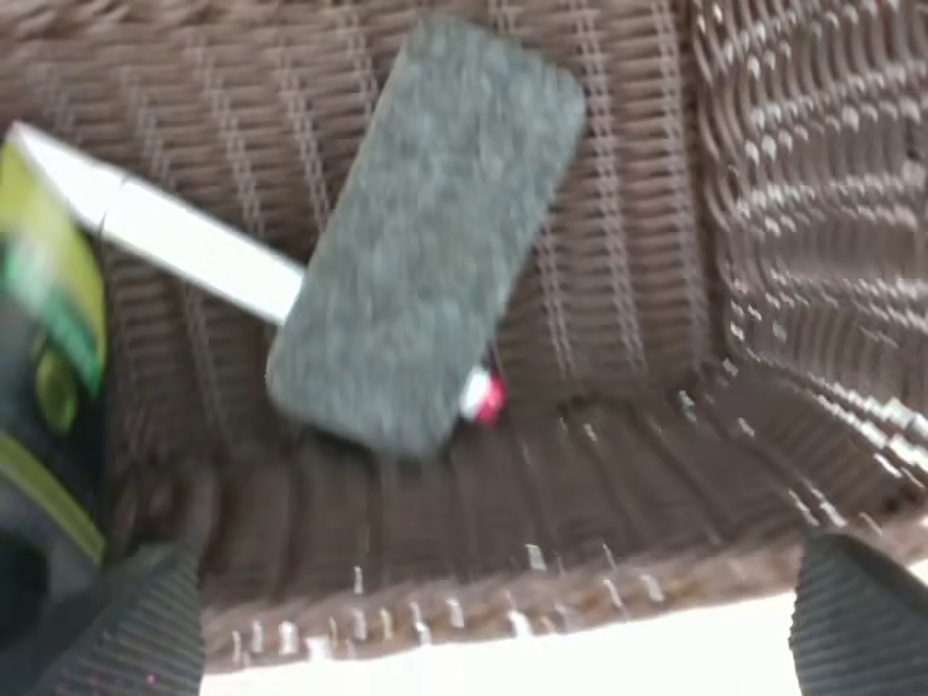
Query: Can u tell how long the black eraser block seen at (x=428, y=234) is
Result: 11.0 cm
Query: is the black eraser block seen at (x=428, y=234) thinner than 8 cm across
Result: yep
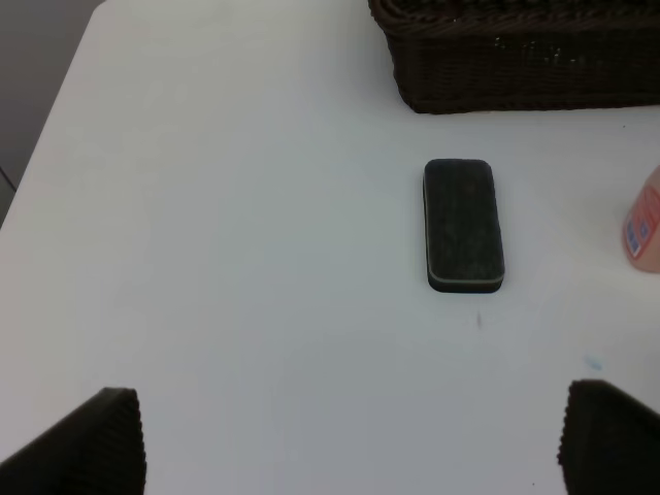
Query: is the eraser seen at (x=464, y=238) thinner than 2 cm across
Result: nope
